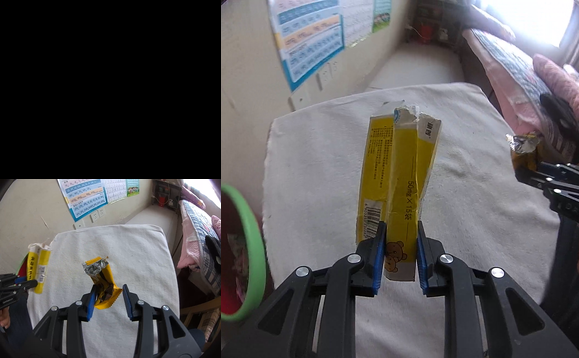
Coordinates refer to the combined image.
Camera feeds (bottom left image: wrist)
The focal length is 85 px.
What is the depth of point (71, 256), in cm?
28.7
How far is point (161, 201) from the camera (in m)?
1.265
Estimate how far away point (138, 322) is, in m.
0.152
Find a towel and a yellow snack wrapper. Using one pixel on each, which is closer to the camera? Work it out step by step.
Towel: pixel (138, 256), depth ≈ 24.4 cm
Yellow snack wrapper: pixel (103, 281), depth ≈ 10.9 cm
Comparison: 10.9 < 24.4
Closer to the camera: yellow snack wrapper
